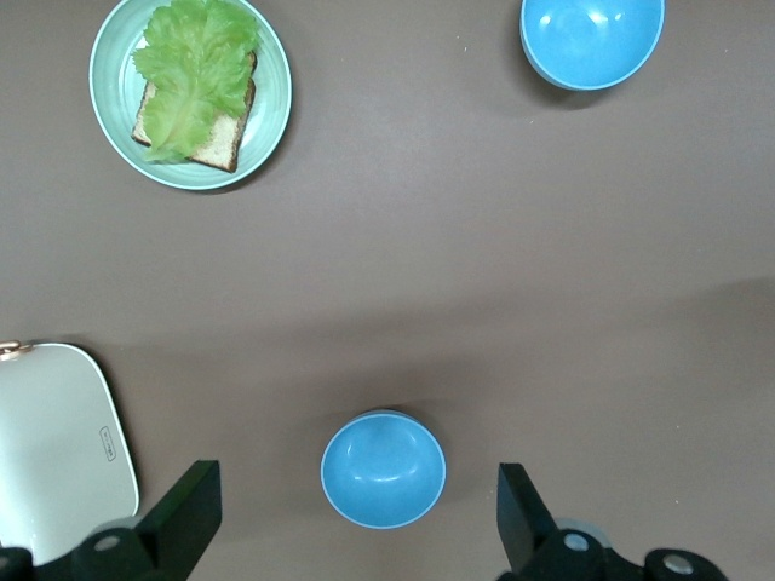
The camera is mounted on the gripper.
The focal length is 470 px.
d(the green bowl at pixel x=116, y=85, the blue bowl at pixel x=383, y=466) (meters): 0.50
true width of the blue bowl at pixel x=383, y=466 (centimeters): 13
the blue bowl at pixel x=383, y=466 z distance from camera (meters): 0.54
